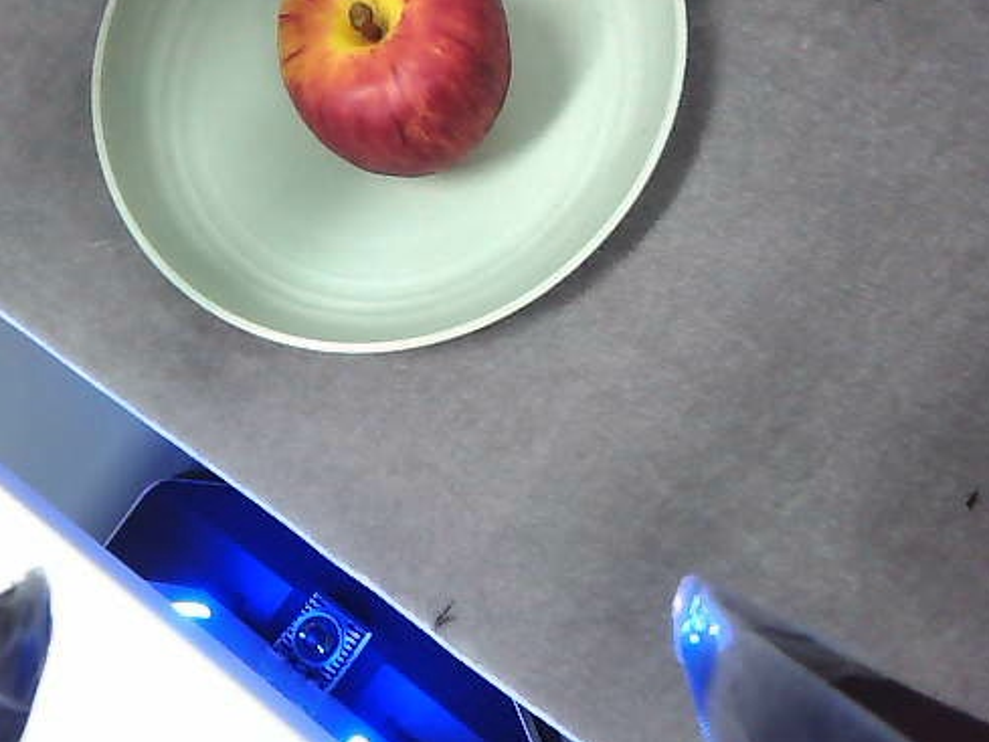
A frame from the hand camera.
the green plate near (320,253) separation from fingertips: 20.7 centimeters.
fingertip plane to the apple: 16.2 centimeters.
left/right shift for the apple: Right 0.6 centimeters.
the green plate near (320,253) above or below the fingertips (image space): Above.
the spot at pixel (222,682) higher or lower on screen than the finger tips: Lower.
